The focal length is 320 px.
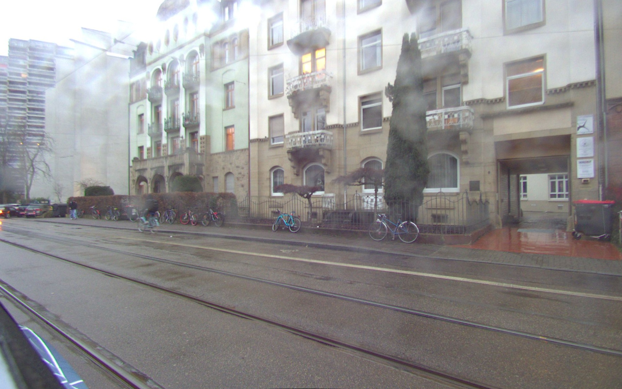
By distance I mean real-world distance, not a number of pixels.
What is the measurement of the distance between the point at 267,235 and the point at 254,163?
11.6 m

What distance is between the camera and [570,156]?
1367 cm

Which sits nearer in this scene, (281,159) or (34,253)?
(34,253)

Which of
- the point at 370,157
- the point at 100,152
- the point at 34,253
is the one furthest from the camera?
the point at 100,152

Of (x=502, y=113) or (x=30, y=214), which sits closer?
(x=502, y=113)

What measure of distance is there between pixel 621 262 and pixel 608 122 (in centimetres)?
680

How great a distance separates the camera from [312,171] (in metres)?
21.7

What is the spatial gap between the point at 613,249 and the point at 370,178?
25.7 ft

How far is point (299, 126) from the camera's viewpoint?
21.2 metres

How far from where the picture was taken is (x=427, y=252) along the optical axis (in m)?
9.50

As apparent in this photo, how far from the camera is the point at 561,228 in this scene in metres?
14.1

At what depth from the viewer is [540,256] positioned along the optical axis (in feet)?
27.3

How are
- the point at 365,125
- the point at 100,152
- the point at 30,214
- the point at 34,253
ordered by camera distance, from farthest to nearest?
the point at 100,152 > the point at 30,214 > the point at 365,125 > the point at 34,253

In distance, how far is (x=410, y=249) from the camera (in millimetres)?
9998

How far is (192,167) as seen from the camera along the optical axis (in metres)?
26.2

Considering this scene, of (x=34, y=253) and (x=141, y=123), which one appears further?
(x=141, y=123)

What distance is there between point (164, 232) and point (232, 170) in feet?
34.7

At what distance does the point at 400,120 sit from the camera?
11.8m

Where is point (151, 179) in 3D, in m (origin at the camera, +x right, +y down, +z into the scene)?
(-14.21, -1.24, 29.62)

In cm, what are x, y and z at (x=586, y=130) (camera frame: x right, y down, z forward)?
(1091, -240, 1260)

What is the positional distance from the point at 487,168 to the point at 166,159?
958 inches

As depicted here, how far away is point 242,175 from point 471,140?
53.1 ft

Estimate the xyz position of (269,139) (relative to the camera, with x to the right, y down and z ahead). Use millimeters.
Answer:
(-2647, -3784, 23519)
